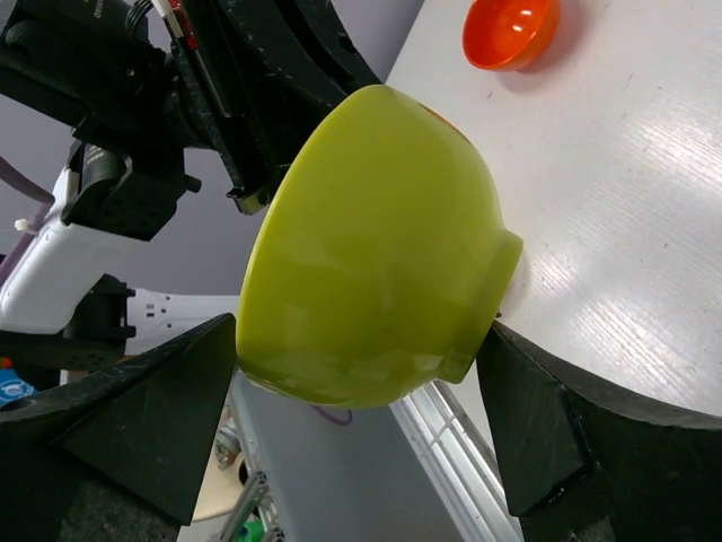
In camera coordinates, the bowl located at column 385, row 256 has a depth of 108 mm.
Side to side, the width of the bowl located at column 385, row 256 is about 67 mm.
